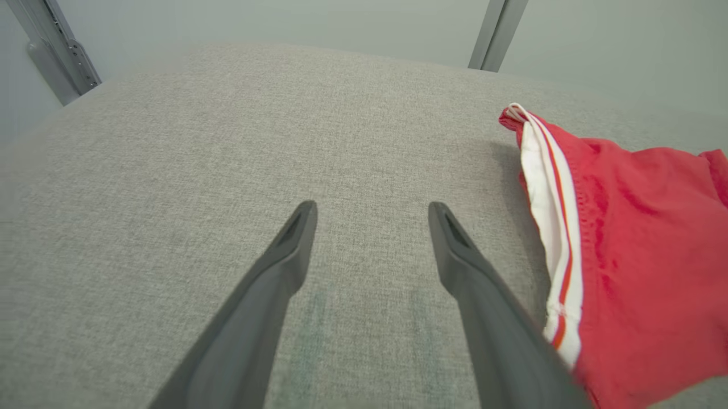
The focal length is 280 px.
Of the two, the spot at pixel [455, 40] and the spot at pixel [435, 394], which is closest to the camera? The spot at pixel [435, 394].
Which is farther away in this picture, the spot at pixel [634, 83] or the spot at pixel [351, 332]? The spot at pixel [634, 83].
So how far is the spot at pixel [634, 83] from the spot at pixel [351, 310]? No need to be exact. Around 0.89 m.
